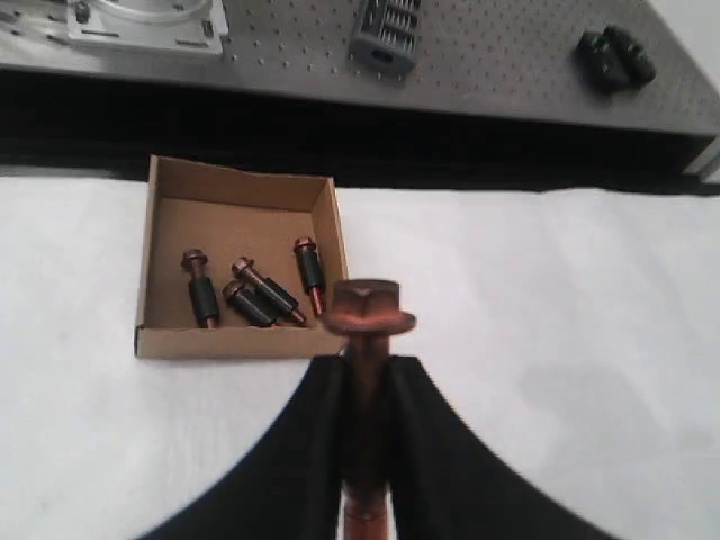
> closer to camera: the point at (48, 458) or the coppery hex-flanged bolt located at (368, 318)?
the coppery hex-flanged bolt located at (368, 318)
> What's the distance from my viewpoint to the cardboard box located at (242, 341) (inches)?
15.6 in
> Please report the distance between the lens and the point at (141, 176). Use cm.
49.8 cm
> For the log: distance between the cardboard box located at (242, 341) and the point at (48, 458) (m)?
0.134 m
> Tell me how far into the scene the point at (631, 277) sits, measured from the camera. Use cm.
62.4 cm
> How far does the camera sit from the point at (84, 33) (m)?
0.467 m
